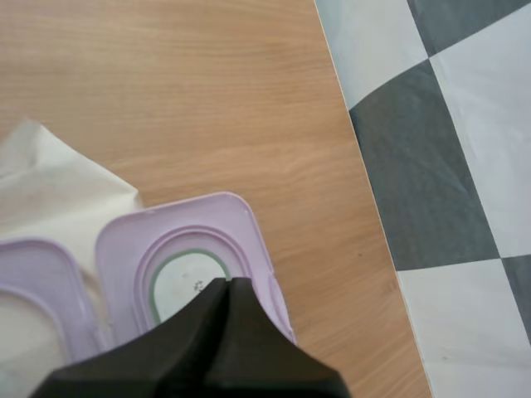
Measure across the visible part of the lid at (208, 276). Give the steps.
Real span: about 6.7 cm
Edges: (106, 300), (271, 263)
Apparent span = sqrt((271 - 106)^2 + (300 - 263)^2) = 169 px
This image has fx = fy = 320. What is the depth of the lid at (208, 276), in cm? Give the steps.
Distance from the camera = focal length * real span / apparent span = 320 * 6.7 / 169 = 12.7 cm
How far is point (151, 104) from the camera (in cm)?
20.9
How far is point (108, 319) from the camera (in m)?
0.109
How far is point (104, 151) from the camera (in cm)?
19.0
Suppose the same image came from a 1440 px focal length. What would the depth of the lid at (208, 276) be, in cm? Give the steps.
Distance from the camera = focal length * real span / apparent span = 1440 * 6.7 / 169 = 57.1 cm
